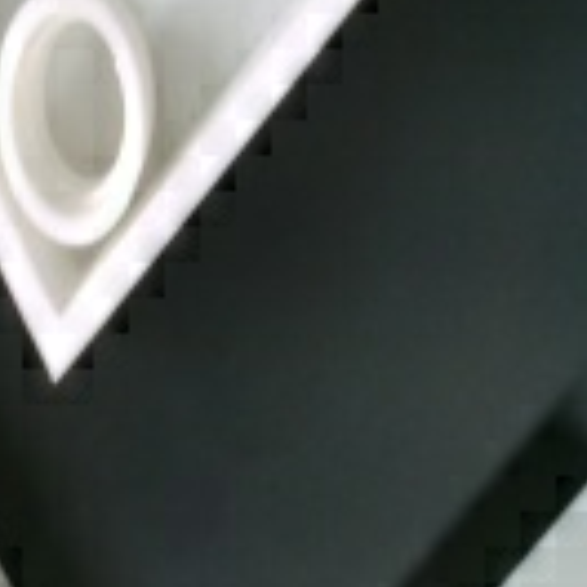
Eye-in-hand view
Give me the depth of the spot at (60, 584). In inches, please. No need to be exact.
8 inches
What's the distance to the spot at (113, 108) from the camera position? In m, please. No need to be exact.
0.18 meters
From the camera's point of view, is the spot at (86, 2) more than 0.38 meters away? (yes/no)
no
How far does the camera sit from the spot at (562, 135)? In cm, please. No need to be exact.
20 centimeters
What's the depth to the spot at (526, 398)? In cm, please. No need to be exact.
21 centimeters
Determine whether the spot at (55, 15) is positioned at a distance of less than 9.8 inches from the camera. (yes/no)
yes
